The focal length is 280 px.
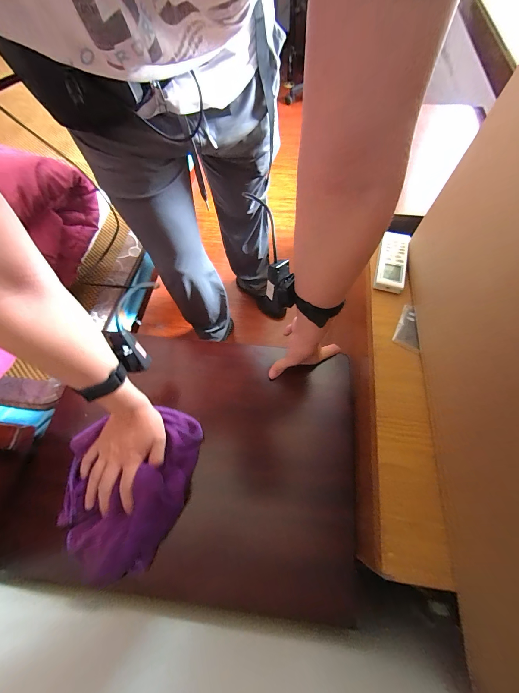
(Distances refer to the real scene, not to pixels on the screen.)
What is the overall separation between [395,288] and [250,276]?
25.23 inches

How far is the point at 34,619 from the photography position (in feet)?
1.202

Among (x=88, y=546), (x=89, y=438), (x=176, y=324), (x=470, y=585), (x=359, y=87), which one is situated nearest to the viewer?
(x=359, y=87)

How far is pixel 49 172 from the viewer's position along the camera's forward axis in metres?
0.559

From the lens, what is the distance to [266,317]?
44.31 inches

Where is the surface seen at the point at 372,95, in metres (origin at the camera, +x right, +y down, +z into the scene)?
(0.071, -0.158, 0.176)

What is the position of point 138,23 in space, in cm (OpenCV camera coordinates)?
(-8.6, -22.9, 19.8)

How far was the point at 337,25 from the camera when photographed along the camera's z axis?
16.0 cm

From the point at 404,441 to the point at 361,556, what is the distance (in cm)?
16.7

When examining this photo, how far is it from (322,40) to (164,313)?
1061mm

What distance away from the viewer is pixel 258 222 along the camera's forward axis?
2.627 ft

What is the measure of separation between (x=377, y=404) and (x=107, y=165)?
0.564m

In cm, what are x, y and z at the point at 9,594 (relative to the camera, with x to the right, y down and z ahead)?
(-34.2, 33.9, 38.2)

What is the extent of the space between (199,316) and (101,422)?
1.548ft

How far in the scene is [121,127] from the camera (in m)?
0.430

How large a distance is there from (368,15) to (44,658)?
0.642 metres

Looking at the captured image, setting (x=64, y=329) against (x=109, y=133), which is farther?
(x=109, y=133)

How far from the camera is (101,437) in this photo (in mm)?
440

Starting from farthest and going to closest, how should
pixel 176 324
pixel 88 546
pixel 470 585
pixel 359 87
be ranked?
1. pixel 176 324
2. pixel 88 546
3. pixel 470 585
4. pixel 359 87

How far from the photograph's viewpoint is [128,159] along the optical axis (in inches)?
18.09

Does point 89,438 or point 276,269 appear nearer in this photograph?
point 276,269

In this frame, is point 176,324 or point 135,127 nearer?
point 135,127

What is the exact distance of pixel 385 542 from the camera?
0.324m
